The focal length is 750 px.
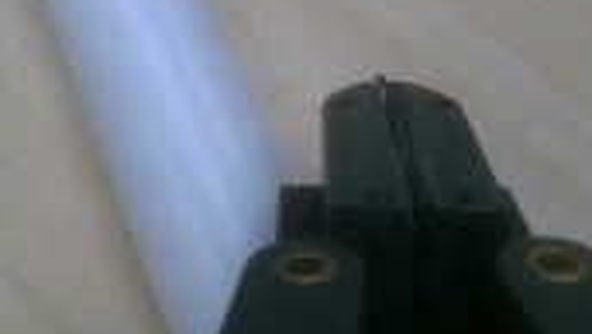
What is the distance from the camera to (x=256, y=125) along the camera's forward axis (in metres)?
0.104

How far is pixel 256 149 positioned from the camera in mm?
100

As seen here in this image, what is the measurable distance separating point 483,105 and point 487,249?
0.064 meters

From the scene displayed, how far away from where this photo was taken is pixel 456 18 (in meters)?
0.140

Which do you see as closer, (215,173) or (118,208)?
(215,173)

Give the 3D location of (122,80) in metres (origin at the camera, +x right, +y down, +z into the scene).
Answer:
(-0.026, -0.013, 0.110)

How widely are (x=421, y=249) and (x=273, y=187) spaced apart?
26 mm

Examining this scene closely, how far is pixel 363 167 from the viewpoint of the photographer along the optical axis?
8.3 centimetres

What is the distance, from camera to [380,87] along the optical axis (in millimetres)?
104

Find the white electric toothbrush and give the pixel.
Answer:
[122,46]

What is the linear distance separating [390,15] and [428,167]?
2.54 inches

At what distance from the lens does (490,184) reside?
7.9cm

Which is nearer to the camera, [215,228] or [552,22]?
[215,228]

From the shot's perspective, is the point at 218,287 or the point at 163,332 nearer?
the point at 218,287

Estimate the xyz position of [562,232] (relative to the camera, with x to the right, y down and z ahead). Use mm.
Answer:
(46, 11, 129)

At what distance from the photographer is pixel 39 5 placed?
0.138 meters

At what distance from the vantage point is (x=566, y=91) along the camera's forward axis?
13.7 cm
